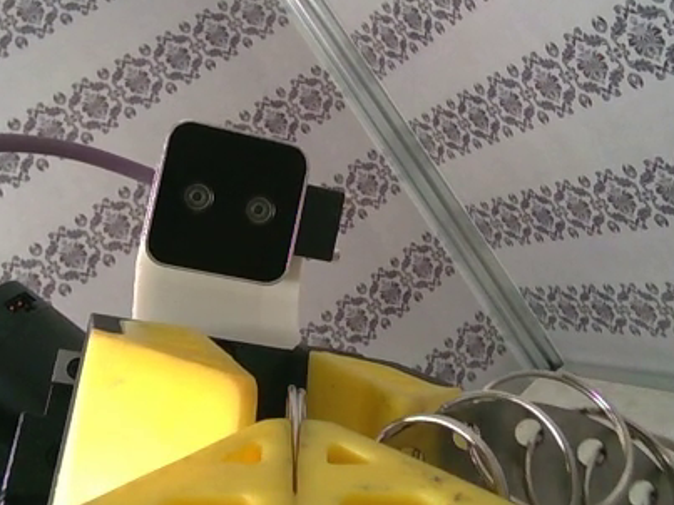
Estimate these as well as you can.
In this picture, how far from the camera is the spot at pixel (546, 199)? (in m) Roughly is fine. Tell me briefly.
Measured from the camera, the spot at pixel (546, 199) is 0.75 m away.
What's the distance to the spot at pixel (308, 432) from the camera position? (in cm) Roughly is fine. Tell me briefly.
Seen from the camera, the spot at pixel (308, 432) lies at a depth of 9 cm.
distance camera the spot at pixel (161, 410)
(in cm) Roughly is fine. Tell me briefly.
The spot at pixel (161, 410) is at a depth of 10 cm.
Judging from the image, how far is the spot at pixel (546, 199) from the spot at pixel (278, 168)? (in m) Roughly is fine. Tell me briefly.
From the spot at pixel (546, 199) to the spot at pixel (278, 168) it is 0.61 m.
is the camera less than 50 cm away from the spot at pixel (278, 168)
Yes.
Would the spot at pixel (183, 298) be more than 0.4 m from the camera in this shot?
No.
